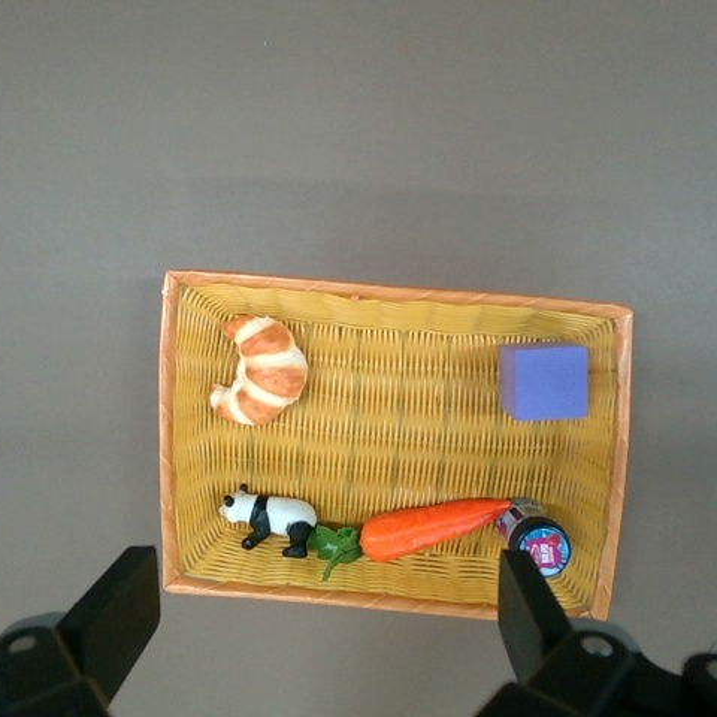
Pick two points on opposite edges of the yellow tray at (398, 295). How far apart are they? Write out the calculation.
True size ≈ 39.8 cm
Edges: (160, 431), (626, 466)
Size in the image = √((626 − 160)² + (466 − 431)²) = 467 px
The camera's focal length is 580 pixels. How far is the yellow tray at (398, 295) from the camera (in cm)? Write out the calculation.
Depth = focal length × true size ÷ size in the image = 580 × 39.8 ÷ 467 = 49.4 cm
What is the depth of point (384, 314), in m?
0.512
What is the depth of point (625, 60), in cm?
51.9
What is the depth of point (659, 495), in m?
0.559
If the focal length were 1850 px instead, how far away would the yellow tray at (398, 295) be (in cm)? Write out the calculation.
Depth = focal length × true size ÷ size in the image = 1850 × 39.8 ÷ 467 = 157.7 cm
